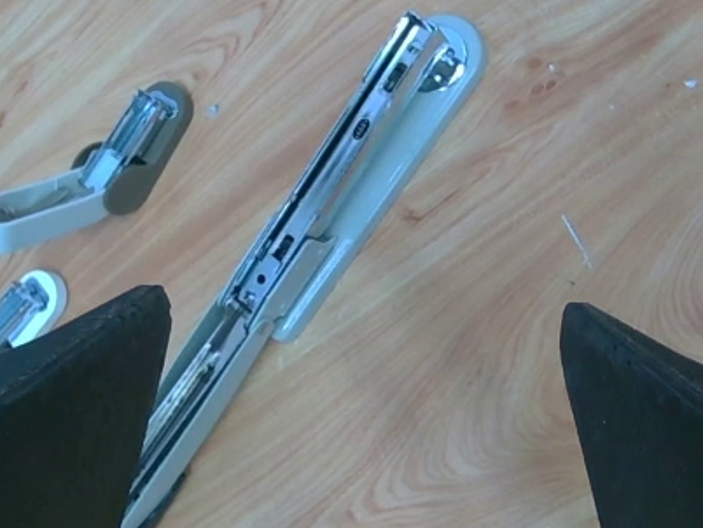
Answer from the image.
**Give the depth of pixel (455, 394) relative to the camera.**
26.8 cm.

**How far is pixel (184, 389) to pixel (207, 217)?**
7.9 cm.

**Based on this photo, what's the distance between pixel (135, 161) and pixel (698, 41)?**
24.2 cm.

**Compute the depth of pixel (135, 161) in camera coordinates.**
31.5 cm.

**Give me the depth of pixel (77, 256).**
34.2 cm.

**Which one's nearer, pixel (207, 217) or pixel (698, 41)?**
Pixel (698, 41).

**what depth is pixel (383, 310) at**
28.2 cm.

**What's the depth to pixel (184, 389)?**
28.8 cm.

